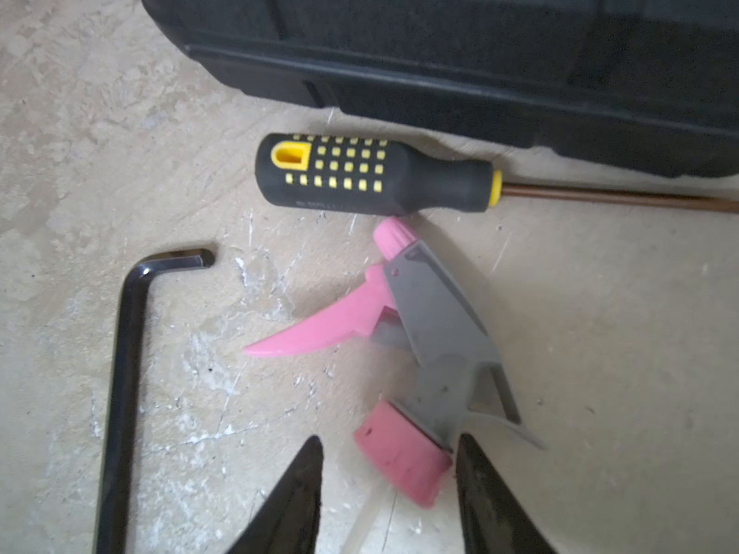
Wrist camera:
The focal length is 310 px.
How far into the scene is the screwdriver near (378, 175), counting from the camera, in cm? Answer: 11.5 cm
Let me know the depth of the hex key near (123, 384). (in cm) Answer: 14.2 cm
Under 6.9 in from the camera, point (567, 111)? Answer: Yep
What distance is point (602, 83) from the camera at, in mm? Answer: 81 mm
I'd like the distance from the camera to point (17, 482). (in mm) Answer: 146 mm
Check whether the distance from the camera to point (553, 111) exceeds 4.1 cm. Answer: Yep
